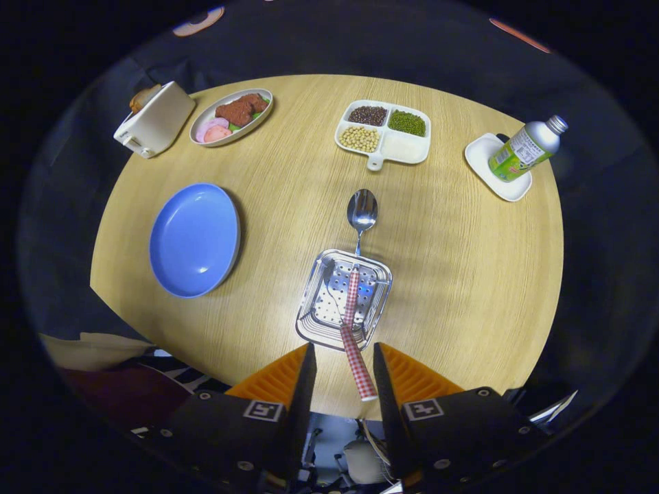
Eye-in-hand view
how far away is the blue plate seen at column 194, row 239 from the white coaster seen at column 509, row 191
54.6 centimeters
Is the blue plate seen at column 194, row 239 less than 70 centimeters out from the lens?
yes
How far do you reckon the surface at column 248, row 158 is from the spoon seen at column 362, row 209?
24.6 centimeters
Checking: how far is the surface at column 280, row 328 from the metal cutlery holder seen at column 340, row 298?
10.8 centimeters
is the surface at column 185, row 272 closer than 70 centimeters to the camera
yes
